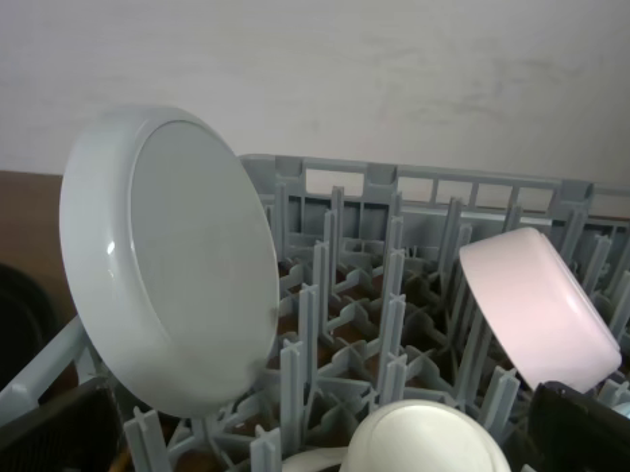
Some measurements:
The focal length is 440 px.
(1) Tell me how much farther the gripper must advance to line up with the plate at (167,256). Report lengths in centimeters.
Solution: 12.0
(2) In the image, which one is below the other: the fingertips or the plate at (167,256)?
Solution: the fingertips
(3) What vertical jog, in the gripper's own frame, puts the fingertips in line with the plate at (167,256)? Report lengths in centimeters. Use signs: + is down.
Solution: 2.5
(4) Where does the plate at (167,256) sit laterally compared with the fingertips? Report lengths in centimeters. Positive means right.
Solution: -7.8
